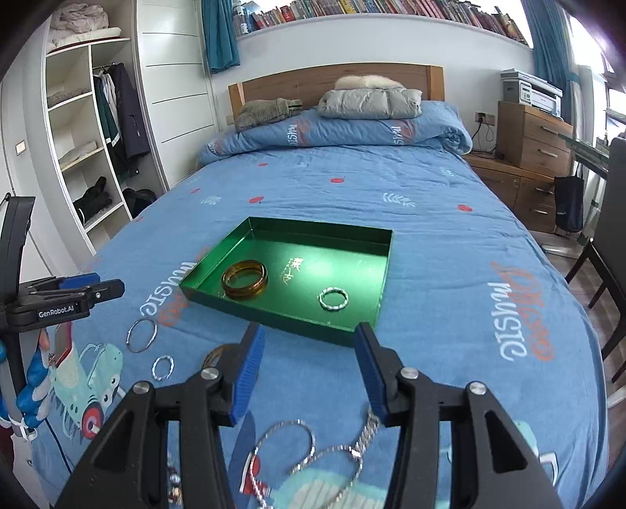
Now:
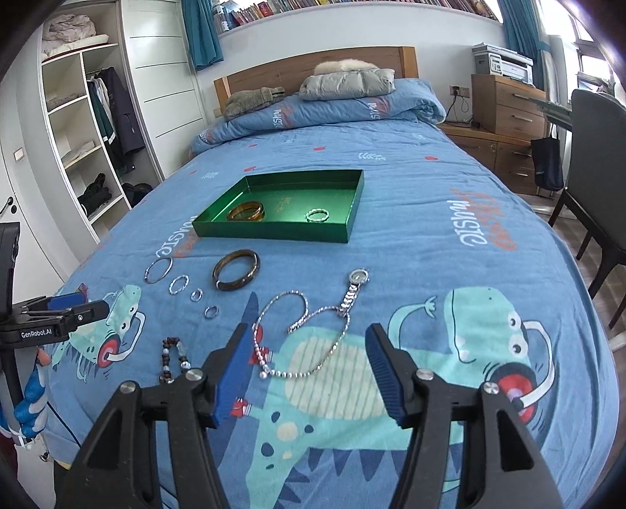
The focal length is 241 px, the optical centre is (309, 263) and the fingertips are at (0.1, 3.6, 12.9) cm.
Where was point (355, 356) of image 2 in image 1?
[362, 504]
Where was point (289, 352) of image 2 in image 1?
[290, 491]
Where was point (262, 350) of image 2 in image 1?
[259, 484]
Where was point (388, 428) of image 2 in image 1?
out of view
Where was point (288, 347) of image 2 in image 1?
[289, 487]
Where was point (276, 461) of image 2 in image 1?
out of view
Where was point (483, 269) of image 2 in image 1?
[517, 395]
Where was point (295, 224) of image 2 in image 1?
[305, 311]
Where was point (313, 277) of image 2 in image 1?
[324, 402]
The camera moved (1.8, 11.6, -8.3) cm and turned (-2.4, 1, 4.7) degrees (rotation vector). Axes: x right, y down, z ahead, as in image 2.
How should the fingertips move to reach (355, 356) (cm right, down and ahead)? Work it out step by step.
In image 1: (362, 504)
Lens distortion: too large to triangulate
Estimated depth ~ 22.0 cm
Right of the camera ~ 4.5 cm
Down from the camera ~ 9.0 cm
From the fingertips = (right, down, depth) - fingertips = (4.5, 9.0, 22.0) - (0.1, 3.6, 12.9) = (4.4, 5.4, 9.1) cm
Between the fingers? no
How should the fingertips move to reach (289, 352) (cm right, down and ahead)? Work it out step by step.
In image 1: (290, 491)
Lens distortion: too large to triangulate
Estimated depth ~ 23.8 cm
Right of the camera ~ -2.1 cm
Down from the camera ~ 9.2 cm
From the fingertips = (right, down, depth) - fingertips = (-2.1, 9.2, 23.8) - (0.1, 3.6, 12.9) = (-2.2, 5.6, 10.9) cm
Between the fingers? no
